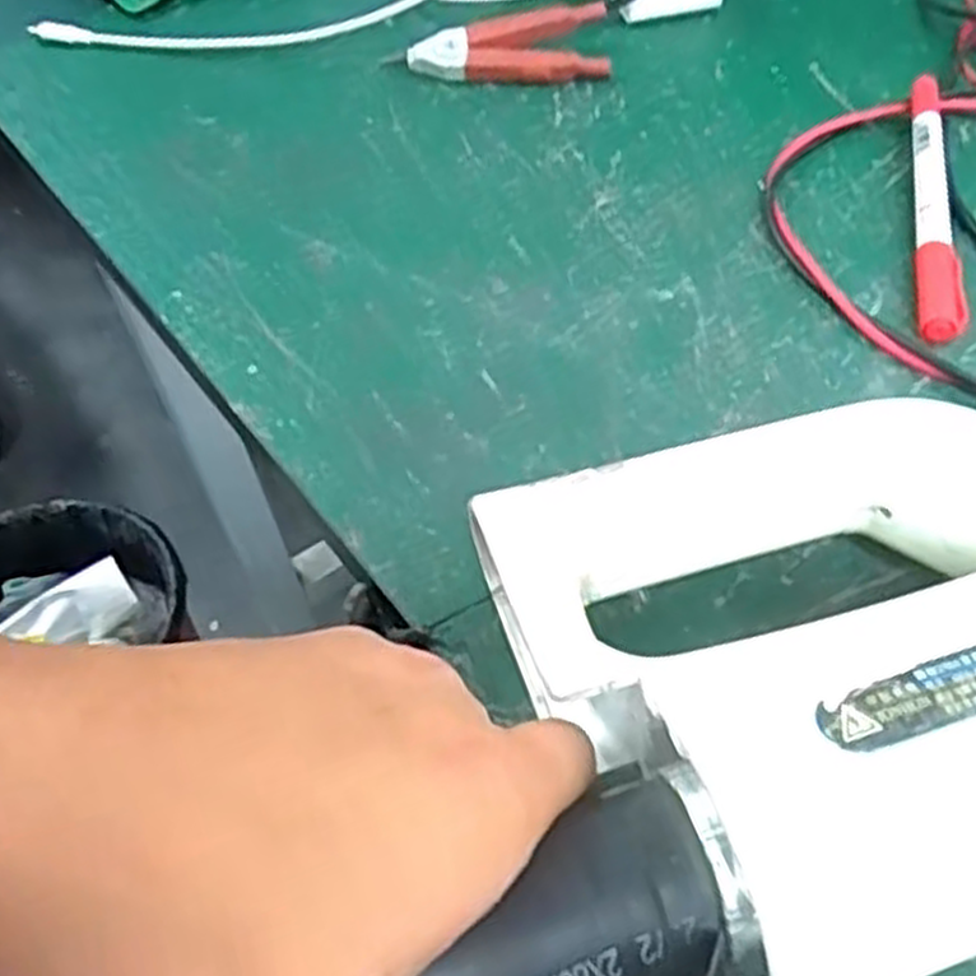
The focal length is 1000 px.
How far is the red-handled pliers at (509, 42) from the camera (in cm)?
44.9
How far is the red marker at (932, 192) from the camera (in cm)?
36.3
